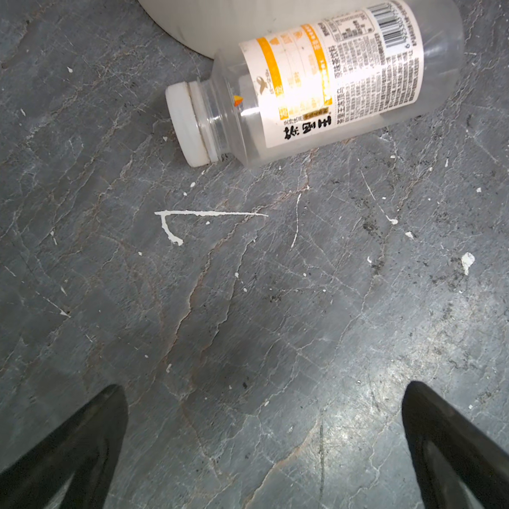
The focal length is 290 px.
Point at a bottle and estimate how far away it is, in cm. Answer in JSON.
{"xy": [309, 85], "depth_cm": 13.2}
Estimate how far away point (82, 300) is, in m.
0.168
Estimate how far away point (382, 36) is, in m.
0.133
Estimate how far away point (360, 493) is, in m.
0.157
